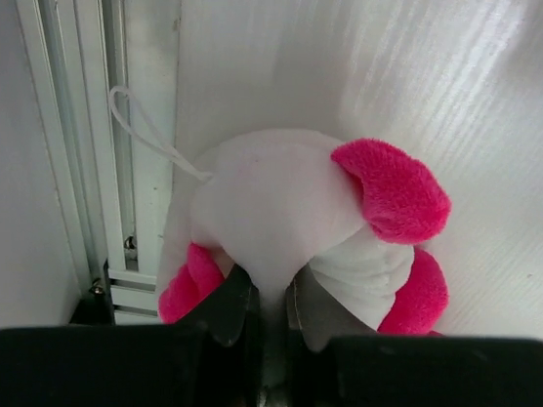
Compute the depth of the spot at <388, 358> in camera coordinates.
31 mm, roughly.
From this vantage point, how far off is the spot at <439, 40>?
It's about 124 mm away.
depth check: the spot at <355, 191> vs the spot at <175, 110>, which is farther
The spot at <175, 110> is further.
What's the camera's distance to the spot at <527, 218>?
About 172 mm from the camera.
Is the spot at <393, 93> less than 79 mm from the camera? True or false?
False.
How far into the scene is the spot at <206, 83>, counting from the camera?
That's 137 mm.
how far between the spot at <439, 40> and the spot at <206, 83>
About 80 mm.
